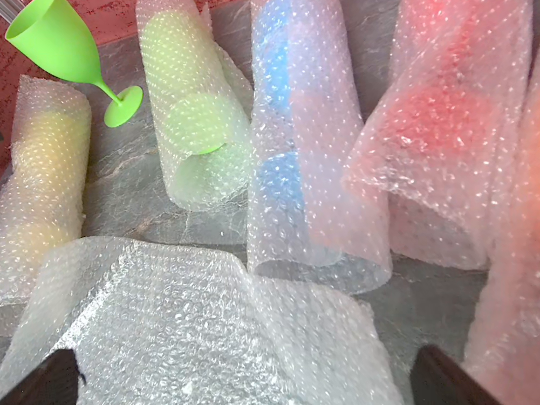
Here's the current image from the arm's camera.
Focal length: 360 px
the bubble wrap roll at (31,218) separation from fingertips:
370 millimeters
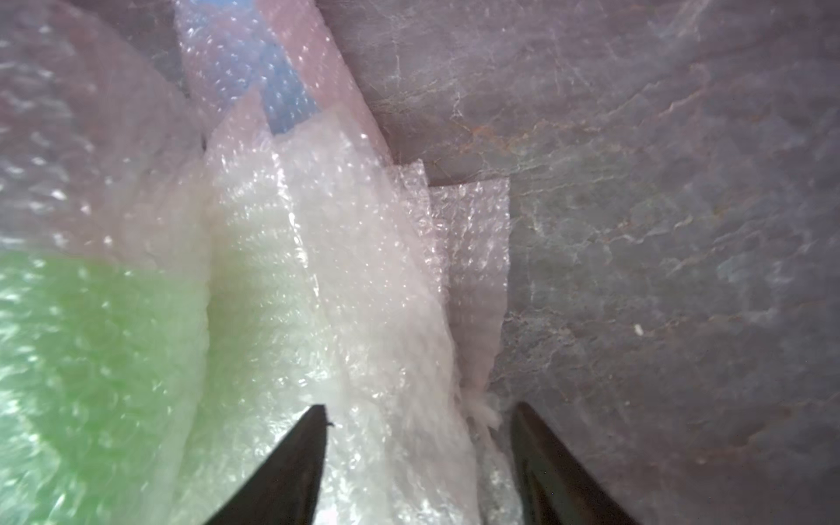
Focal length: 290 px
the bubble wrap at (304,362) separation from fingertips:
64 millimeters
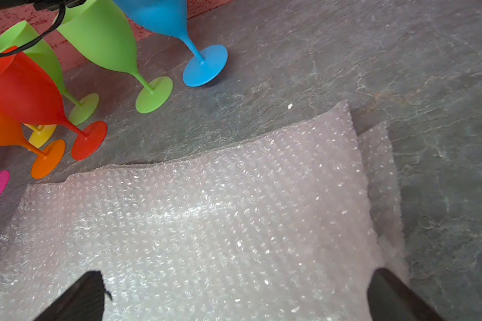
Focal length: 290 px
the bubble wrap sheet at (229,240) separation from fingertips:
165 millimeters
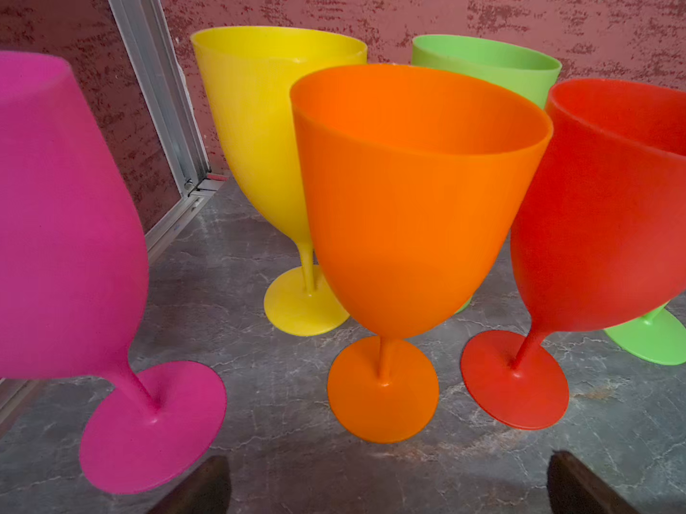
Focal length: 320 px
the stem at (310,289) separation from fingertips:
187 millimeters
